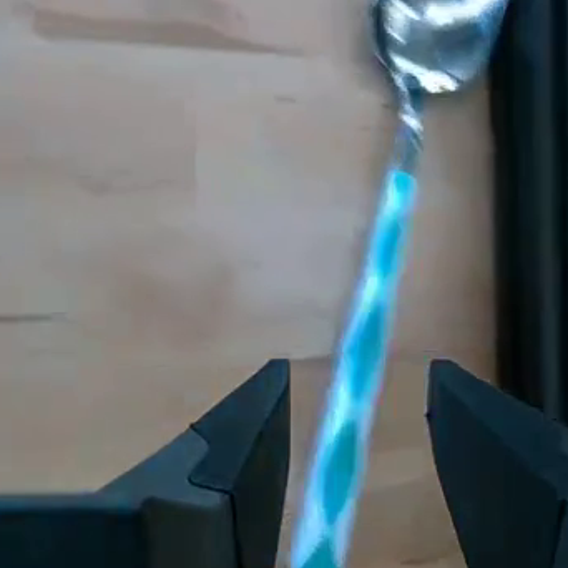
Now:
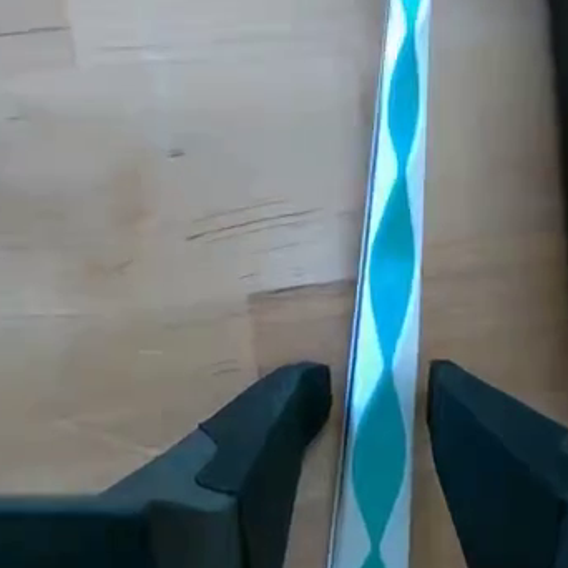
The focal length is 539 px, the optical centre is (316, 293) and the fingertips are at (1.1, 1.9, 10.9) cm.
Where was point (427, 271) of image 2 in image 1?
[394, 352]
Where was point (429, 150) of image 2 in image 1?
[407, 277]
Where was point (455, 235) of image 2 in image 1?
[419, 332]
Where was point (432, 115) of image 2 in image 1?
[411, 254]
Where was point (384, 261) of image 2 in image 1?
[361, 336]
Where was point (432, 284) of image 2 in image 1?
[397, 362]
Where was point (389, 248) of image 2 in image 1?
[366, 330]
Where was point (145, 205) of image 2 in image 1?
[226, 298]
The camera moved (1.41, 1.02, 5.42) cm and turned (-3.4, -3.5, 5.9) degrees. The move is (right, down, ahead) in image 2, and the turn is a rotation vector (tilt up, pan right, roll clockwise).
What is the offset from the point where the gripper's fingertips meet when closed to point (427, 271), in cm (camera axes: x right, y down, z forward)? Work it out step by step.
Match in image 1: (394, 352)
Lens distortion: small
Corrected for the turn = (394, 352) rotated by (3.4, 3.5, -5.9) degrees = (432, 310)
Shift in y = 310 - 271 = 39 px
Pixels from centre = 310 - 293 = 17 px
Depth = (focal length * move down - pixels from centre * move ahead) / shift = (539 * 1.02 - 17 * 5.42) / 39 = (549.78 - 92.14) / 39 = 457.64 / 39 = 11.7 cm
Right of the camera = (x - centre x) * depth / focal length = (427 - 316) * 11.7 / 539 = 2.4 cm
Down from the camera = (y - centre y) * depth / focal length = (271 - 293) * 11.7 / 539 = -0.5 cm
Offset = (right, down, depth) - fingertips = (2.4, -0.5, 11.7) - (1.1, 1.9, 10.9) = (1.3, -2.4, 0.8) cm
Would the fingertips close on that exact spot? no
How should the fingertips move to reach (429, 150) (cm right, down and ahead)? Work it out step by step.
Match in image 1: (407, 277)
Lens distortion: small
Corrected for the turn = (407, 277) rotated by (3.4, 3.5, -5.9) degrees = (438, 233)
Shift in y = 233 - 150 = 83 px
Pixels from centre = 233 - 293 = -60 px
Depth = (focal length * move down - pixels from centre * move ahead) / shift = (539 * 1.02 - (-60) * 5.42) / 83 = (549.78 - (-325.2)) / 83 = 874.98 / 83 = 10.5 cm
Right of the camera = (x - centre x) * depth / focal length = (429 - 316) * 10.5 / 539 = 2.2 cm
Down from the camera = (y - centre y) * depth / focal length = (150 - 293) * 10.5 / 539 = -2.8 cm
Offset = (right, down, depth) - fingertips = (2.2, -2.8, 10.5) - (1.1, 1.9, 10.9) = (1.1, -4.7, -0.4) cm
Would the fingertips close on that exact spot? no
